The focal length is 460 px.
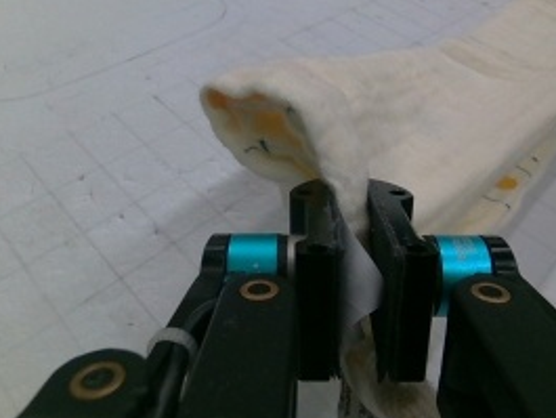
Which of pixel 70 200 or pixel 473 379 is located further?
pixel 70 200

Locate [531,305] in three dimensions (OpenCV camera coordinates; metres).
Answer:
(0.038, 0.014, 0.065)

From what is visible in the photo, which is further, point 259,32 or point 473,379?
point 259,32

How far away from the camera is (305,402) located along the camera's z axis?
0.392 feet

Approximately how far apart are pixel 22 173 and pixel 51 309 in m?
0.06

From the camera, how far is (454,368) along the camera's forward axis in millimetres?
72

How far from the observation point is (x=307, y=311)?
0.08 m

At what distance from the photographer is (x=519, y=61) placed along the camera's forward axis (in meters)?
0.21

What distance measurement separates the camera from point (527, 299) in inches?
2.62

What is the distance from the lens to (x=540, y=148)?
187 millimetres

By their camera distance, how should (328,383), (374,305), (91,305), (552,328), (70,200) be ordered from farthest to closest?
(70,200) → (91,305) → (328,383) → (374,305) → (552,328)

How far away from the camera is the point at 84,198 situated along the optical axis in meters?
0.17

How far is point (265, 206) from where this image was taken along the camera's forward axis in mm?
168

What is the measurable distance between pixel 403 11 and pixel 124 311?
0.770 feet

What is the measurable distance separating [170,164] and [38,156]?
5.1 centimetres

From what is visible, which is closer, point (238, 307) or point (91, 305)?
point (238, 307)

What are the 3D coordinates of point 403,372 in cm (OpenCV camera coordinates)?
(2.3, 2.9, 8.1)

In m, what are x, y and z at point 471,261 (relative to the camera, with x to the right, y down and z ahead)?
(0.034, 0.009, 0.078)

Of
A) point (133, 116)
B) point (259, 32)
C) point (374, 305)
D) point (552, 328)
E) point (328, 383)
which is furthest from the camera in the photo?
point (259, 32)

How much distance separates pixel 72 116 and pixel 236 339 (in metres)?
0.17

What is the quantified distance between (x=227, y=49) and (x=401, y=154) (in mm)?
115

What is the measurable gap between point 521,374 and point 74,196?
15.5 cm

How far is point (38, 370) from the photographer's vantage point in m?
0.13
